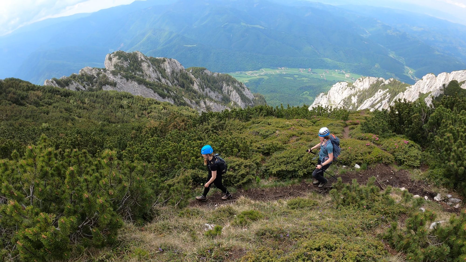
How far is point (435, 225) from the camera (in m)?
4.31
